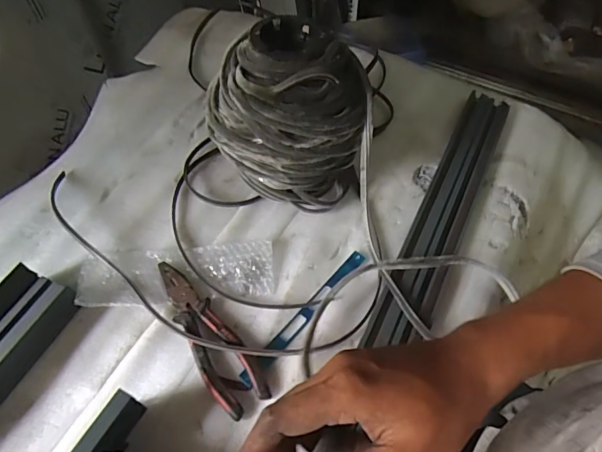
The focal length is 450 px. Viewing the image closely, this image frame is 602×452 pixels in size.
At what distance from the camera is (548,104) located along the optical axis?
2.093 metres

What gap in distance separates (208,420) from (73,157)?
17.12 inches

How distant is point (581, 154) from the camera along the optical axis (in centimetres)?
72.9

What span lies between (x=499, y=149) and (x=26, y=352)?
0.682 m

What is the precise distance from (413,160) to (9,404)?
1.927 feet

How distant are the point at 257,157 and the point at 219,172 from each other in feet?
0.473

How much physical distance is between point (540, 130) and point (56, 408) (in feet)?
2.547

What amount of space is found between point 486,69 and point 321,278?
197.4 centimetres

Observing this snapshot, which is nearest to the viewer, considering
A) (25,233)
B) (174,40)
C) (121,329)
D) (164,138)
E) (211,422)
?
(211,422)

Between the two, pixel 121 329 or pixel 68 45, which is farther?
pixel 68 45

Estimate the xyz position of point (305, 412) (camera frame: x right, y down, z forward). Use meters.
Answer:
(0.003, 0.110, 0.262)

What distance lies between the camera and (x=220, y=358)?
506 mm

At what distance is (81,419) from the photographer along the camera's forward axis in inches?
18.83

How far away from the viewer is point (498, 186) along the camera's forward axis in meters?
0.640

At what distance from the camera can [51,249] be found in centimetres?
59.8

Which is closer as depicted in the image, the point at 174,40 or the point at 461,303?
the point at 461,303

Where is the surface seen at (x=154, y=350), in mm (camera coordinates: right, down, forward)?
(-165, 141, 514)

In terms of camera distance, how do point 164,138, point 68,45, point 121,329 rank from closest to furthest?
1. point 121,329
2. point 164,138
3. point 68,45

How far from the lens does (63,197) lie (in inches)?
25.10

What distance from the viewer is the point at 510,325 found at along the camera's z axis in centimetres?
30.8

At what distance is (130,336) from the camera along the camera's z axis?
20.66 inches

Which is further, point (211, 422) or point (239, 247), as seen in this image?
point (239, 247)

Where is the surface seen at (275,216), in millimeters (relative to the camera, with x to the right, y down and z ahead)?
(-33, -12, 609)
